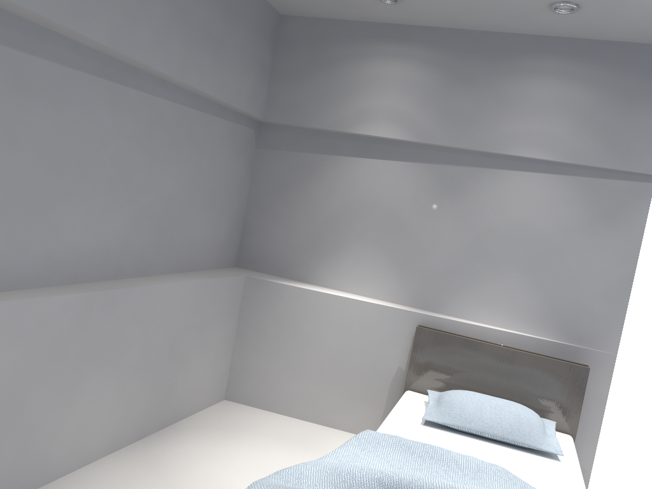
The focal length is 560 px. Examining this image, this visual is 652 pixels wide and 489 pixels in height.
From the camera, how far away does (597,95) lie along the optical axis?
341 cm

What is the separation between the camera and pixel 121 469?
9.33 ft

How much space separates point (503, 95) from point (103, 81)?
7.75ft

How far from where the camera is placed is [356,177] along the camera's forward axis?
395 cm

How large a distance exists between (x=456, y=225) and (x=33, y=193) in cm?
250

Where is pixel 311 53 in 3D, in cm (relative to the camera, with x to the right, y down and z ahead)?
(-10, -133, 394)

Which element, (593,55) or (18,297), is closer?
(18,297)

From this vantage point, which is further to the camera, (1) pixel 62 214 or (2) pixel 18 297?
(1) pixel 62 214

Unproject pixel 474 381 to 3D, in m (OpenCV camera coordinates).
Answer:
(0.91, 0.84, 3.49)

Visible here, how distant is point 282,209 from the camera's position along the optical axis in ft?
13.6

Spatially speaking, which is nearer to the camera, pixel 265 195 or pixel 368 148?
pixel 368 148

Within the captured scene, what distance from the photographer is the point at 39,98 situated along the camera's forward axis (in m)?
2.33

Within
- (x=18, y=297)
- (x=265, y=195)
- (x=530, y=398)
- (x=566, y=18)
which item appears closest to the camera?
(x=18, y=297)

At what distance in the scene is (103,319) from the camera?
2.74 m

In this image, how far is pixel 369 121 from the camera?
3828mm

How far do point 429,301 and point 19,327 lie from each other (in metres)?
2.46

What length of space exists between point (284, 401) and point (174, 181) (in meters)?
1.68

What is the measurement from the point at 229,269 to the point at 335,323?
0.90 meters

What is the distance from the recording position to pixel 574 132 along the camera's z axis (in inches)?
136

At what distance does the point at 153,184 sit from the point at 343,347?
1.62m

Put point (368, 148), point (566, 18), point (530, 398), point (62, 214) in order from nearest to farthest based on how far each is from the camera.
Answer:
point (62, 214), point (566, 18), point (530, 398), point (368, 148)

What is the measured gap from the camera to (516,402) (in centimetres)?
316

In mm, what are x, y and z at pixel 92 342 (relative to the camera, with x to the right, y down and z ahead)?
(-1115, 470, 2698)
